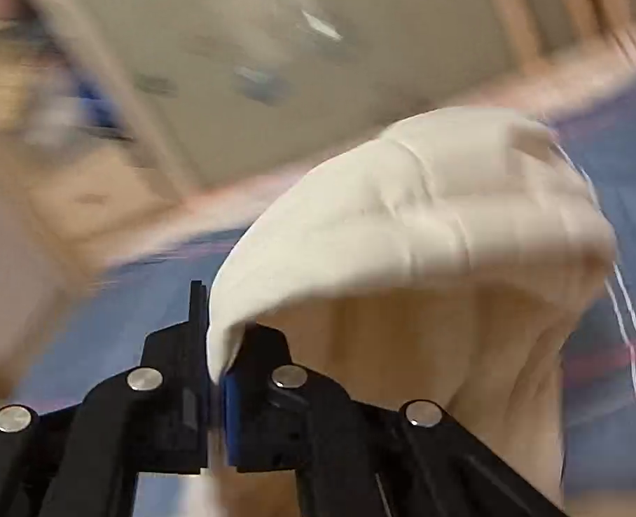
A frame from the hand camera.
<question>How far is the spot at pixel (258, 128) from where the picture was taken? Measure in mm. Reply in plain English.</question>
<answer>Somewhere near 887mm.</answer>
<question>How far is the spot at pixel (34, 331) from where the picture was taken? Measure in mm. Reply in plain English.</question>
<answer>Somewhere near 1907mm.</answer>
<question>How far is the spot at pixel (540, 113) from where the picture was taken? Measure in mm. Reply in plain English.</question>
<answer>Somewhere near 509mm.</answer>
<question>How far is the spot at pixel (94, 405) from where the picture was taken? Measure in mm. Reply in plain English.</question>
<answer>Somewhere near 67mm.</answer>
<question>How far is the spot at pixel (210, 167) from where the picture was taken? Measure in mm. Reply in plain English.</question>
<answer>Somewhere near 964mm.</answer>
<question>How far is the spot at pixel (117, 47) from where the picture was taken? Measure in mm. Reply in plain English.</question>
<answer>Somewhere near 763mm.</answer>
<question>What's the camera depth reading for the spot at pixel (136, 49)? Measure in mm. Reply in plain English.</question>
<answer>That's 765mm.</answer>
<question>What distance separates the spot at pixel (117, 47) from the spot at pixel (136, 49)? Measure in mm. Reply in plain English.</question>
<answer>Approximately 48mm.</answer>
